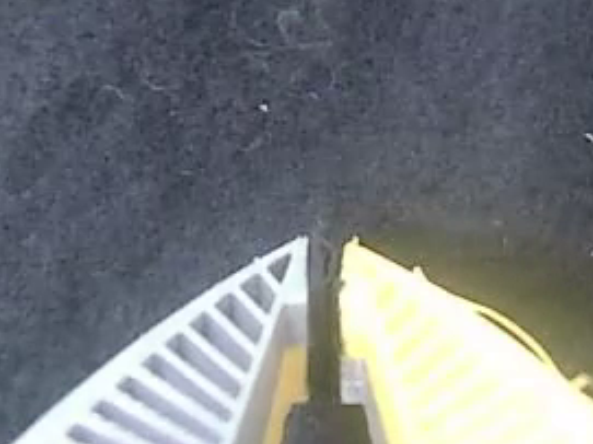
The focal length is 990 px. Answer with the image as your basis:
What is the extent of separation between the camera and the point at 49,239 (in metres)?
0.142

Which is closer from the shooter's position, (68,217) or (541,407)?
(541,407)

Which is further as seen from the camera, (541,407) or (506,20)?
(506,20)

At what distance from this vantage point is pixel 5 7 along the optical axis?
142mm

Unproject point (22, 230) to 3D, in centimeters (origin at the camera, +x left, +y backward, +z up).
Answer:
(3.7, -14.2, -0.1)

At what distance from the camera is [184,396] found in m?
0.100

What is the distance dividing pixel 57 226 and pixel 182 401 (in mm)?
50

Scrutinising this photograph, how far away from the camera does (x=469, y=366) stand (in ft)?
0.330

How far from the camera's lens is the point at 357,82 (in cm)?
13.4

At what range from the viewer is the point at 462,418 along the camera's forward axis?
0.310 ft

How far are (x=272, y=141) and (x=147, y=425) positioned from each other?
5.1 cm

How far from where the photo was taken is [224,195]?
0.138 metres

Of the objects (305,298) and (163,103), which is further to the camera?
(163,103)

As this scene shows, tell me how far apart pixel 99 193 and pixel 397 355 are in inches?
2.13

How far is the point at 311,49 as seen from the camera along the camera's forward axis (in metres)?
0.135

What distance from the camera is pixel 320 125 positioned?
0.135 m

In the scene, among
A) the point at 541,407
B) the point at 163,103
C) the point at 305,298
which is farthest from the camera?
the point at 163,103

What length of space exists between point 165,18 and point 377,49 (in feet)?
0.097

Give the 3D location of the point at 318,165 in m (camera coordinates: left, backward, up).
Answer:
(-0.003, -0.136, 0.008)

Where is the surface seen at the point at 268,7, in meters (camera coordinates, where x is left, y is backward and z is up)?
(0.004, -0.136, 0.029)

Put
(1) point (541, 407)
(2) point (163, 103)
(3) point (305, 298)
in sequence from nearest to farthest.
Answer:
1. (1) point (541, 407)
2. (3) point (305, 298)
3. (2) point (163, 103)

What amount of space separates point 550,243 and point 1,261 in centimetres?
7.4
